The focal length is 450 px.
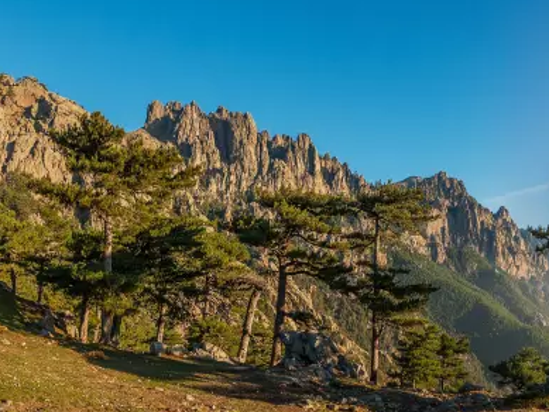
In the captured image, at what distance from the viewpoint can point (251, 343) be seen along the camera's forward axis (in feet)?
242

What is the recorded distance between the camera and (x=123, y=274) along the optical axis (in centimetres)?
3171

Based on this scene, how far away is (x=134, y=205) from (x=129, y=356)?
9649 millimetres

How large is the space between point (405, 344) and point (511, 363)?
18.6m

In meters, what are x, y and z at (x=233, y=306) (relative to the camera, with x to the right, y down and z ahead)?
(-3.20, 8.23, 37.22)

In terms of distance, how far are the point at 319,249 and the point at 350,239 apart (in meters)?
2.95

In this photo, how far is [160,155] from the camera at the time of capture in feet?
104

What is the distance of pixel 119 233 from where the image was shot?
35.3 meters

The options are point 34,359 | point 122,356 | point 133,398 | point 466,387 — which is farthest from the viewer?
point 466,387

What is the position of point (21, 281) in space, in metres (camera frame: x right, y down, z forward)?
(-41.99, 12.86, 81.76)

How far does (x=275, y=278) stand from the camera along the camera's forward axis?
37641mm

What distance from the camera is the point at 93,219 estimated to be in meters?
31.6

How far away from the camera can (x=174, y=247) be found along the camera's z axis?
34253mm

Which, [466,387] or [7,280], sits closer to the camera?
[466,387]

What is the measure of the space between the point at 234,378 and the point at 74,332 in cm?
2452

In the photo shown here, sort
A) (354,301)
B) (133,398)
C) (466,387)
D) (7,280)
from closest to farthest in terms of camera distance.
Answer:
1. (133,398)
2. (354,301)
3. (466,387)
4. (7,280)

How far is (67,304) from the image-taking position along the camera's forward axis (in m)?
71.8

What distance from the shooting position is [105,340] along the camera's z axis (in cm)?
3391

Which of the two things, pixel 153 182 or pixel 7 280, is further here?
pixel 7 280

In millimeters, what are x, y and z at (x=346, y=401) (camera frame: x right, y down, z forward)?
(3493, 9428, 21264)

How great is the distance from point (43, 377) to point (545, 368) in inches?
2999

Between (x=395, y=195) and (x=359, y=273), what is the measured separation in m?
6.42

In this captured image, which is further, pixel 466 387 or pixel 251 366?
pixel 466 387
